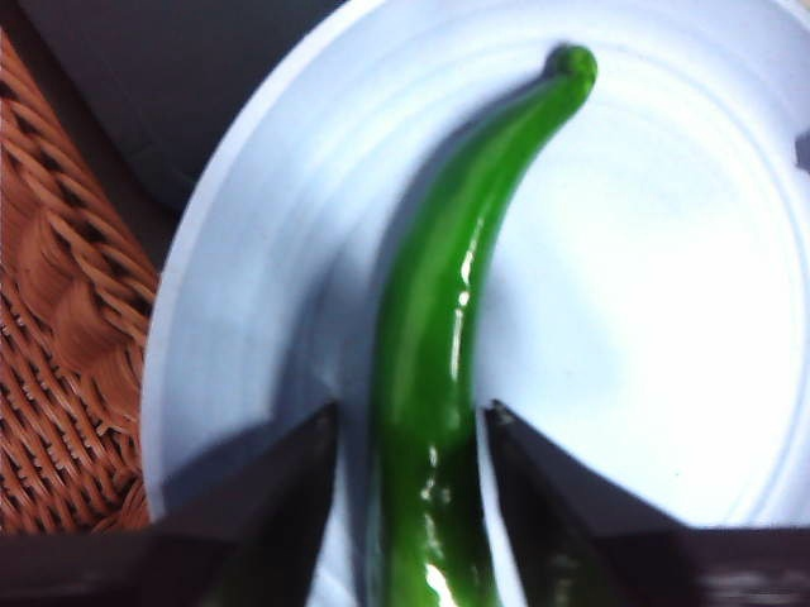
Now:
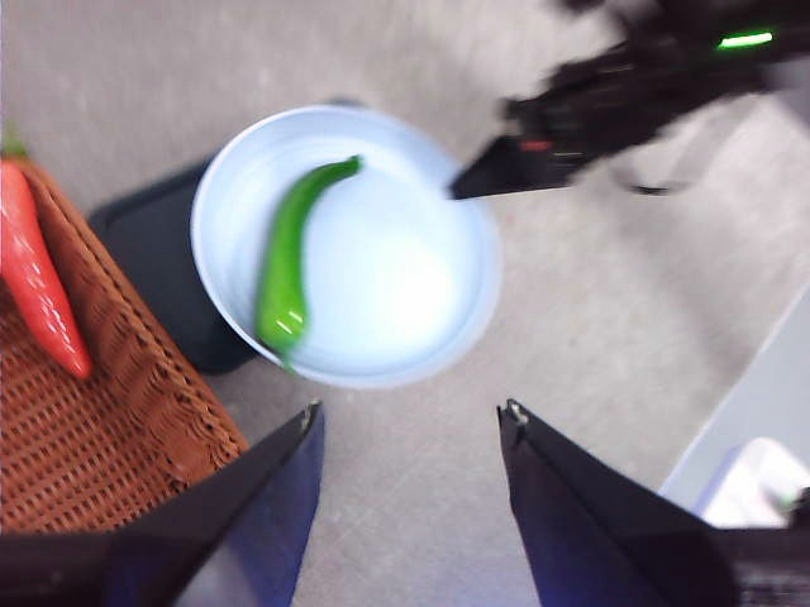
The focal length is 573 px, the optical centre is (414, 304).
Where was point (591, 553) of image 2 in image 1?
on the gripper
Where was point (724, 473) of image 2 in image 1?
out of view
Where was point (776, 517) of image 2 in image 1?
out of view
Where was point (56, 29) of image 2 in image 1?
out of view
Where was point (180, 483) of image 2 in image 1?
[126, 430]
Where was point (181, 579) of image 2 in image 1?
on the gripper
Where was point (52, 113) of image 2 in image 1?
out of view
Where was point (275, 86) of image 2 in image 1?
out of view
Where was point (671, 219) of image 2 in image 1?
out of view
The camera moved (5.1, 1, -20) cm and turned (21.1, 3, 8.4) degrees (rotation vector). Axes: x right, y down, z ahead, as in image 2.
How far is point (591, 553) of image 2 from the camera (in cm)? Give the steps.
Match in image 1: it moves with the camera, so can't triangulate
Depth ≈ 8.2 cm
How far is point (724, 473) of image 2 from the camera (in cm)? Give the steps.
Match in image 1: out of view, so can't triangulate
Depth ≈ 47.3 cm
